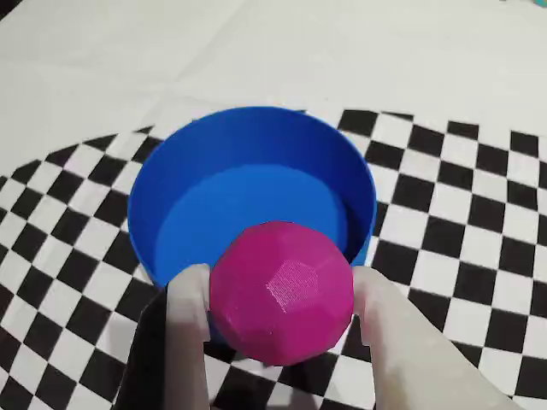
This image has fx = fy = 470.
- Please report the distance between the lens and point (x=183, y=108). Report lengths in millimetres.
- 270 millimetres.
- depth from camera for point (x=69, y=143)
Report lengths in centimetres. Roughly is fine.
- 26 centimetres.
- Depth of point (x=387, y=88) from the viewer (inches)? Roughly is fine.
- 11 inches.
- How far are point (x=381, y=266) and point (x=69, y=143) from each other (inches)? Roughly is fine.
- 8 inches.
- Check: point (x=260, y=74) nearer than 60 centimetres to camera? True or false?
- True.
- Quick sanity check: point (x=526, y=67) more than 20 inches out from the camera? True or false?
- False.
